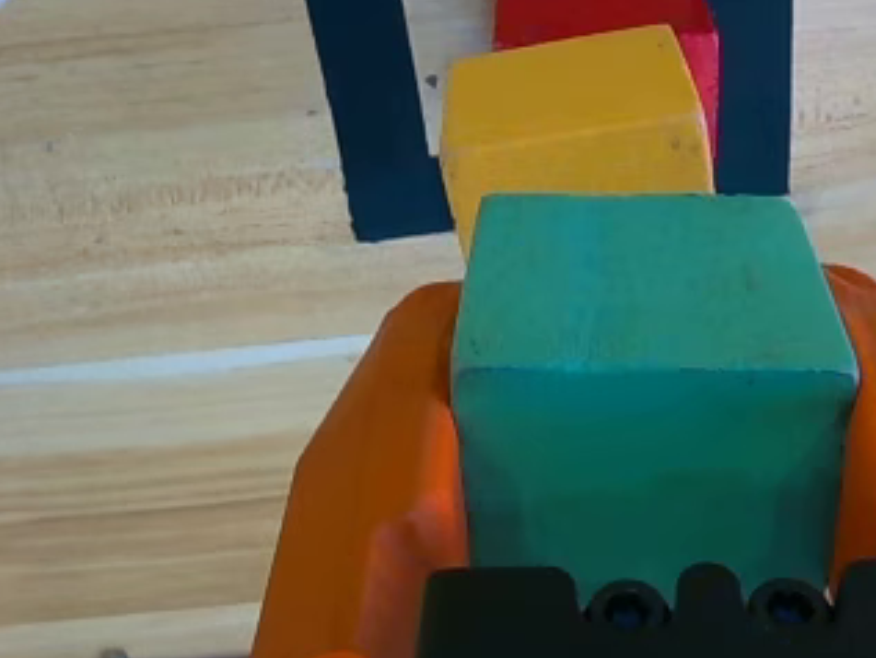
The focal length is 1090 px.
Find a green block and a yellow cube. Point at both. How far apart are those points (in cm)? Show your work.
Green block: at (653, 349), depth ≈ 10.8 cm
Yellow cube: at (598, 114), depth ≈ 16.1 cm
Gap across the image ≈ 3.0 cm
Depth gap = 16.1 − 10.8 = 5.3 cm
Straight-line distance = √(gap across the image² + depth gap²) = √(3.0² + 5.3²) = 6.1 cm
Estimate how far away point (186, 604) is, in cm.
31.9
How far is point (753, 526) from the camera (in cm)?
11.6
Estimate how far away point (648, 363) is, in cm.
10.6
